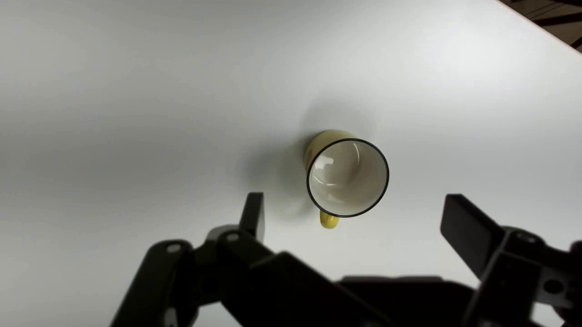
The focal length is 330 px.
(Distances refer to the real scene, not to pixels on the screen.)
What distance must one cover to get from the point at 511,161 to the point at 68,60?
0.602 m

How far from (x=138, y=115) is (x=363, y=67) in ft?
0.959

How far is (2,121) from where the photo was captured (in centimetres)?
41.4

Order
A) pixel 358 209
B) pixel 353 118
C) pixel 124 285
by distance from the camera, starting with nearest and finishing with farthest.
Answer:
1. pixel 358 209
2. pixel 353 118
3. pixel 124 285

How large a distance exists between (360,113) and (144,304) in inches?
15.55

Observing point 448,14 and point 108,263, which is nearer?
point 448,14

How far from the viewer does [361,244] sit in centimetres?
50.6

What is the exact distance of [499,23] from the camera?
0.421 metres

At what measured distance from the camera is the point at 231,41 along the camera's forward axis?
0.404 metres

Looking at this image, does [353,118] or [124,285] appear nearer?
[353,118]

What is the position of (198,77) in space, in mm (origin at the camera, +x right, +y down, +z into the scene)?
(-118, -109, 414)

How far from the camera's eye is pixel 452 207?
15.1 cm

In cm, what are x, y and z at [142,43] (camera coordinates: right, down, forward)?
(-17.9, -14.5, 39.8)

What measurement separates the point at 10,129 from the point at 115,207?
0.156 meters

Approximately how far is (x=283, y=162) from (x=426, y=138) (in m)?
0.200

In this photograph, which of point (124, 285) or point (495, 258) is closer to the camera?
point (495, 258)

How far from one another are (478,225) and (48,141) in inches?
19.14

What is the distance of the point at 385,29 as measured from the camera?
0.413 m

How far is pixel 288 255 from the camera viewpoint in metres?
0.099

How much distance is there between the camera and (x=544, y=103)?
0.458m

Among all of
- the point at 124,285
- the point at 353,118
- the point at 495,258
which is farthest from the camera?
the point at 124,285

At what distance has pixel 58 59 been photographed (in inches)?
15.63

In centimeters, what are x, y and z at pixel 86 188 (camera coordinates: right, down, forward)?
(-27.7, 3.1, 44.7)
